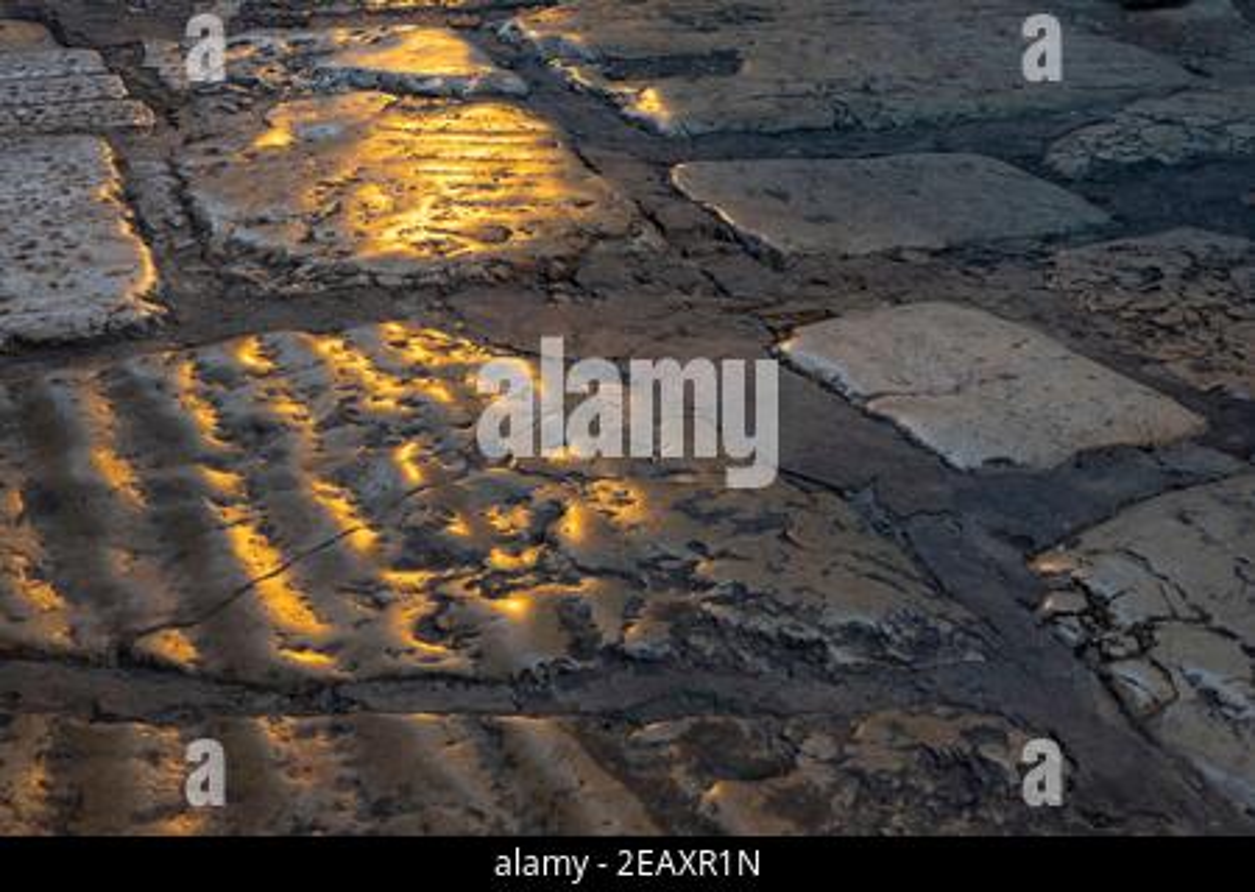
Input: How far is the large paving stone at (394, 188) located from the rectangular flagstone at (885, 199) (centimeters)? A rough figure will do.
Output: 54
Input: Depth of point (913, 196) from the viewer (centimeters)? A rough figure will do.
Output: 253
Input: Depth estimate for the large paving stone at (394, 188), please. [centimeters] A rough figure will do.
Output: 247
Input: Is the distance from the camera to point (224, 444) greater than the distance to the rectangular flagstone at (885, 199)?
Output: No
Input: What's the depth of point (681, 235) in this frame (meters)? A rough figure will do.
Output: 2.43
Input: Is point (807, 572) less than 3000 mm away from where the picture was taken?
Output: Yes
